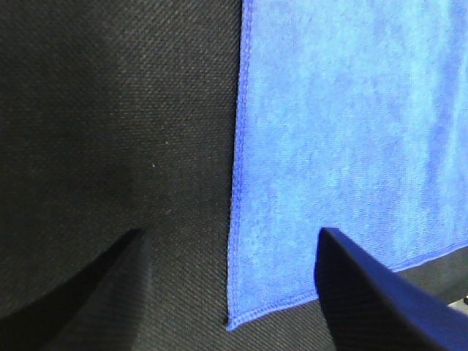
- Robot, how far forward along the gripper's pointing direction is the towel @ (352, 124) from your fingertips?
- About 107 mm, forward only.
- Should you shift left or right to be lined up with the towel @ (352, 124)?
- The answer is right.
